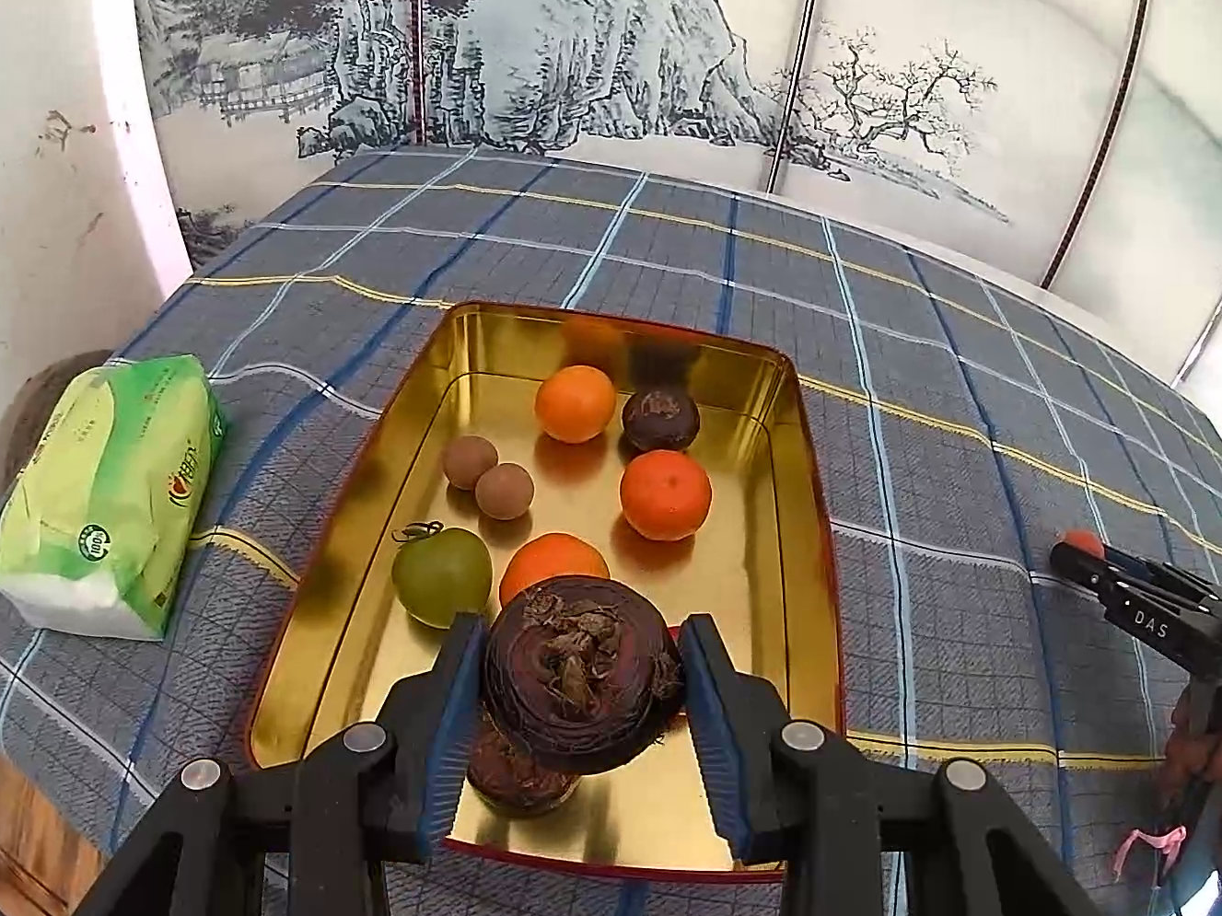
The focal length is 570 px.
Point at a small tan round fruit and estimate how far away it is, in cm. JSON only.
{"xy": [504, 492], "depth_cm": 23.7}
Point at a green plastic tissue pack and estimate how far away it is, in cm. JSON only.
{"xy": [105, 501], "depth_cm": 17.4}
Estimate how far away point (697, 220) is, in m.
0.495
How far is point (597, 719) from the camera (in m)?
0.092
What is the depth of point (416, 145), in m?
0.610
